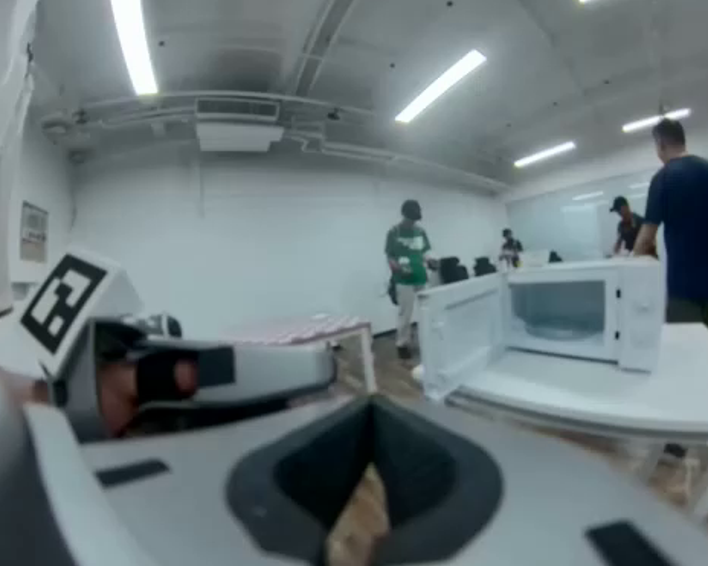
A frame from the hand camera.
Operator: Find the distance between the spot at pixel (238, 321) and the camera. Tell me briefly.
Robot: The depth is 2.77 m.
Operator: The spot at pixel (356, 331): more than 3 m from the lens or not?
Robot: no
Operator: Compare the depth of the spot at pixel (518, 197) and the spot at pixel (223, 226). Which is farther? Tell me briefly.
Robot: The spot at pixel (518, 197).
